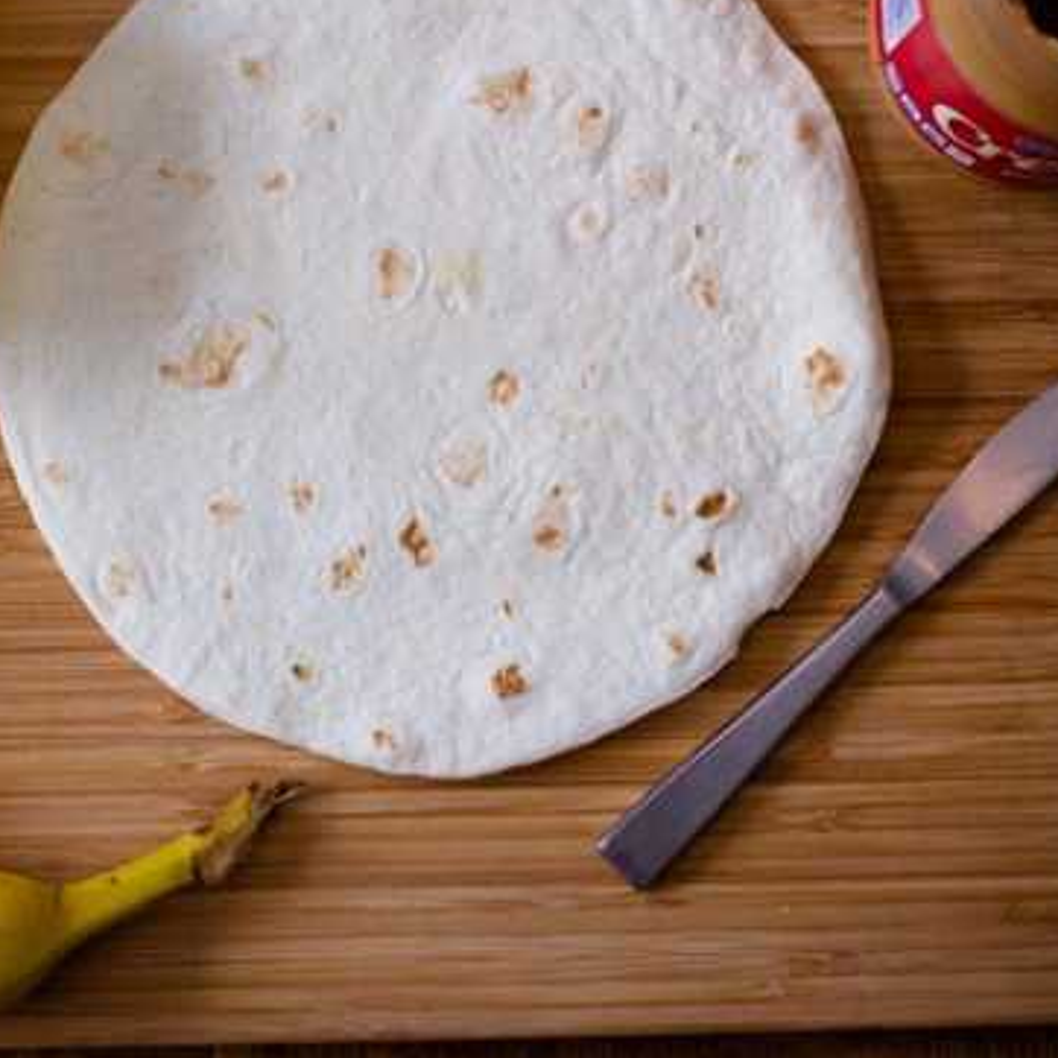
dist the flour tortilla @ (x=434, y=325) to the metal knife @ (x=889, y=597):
0.119 m
